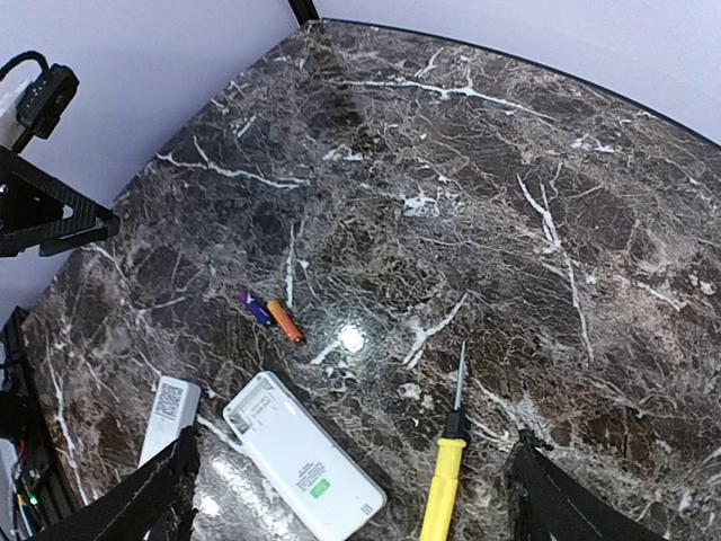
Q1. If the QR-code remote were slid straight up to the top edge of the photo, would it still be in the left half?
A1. Yes.

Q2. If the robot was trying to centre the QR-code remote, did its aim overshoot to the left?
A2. No.

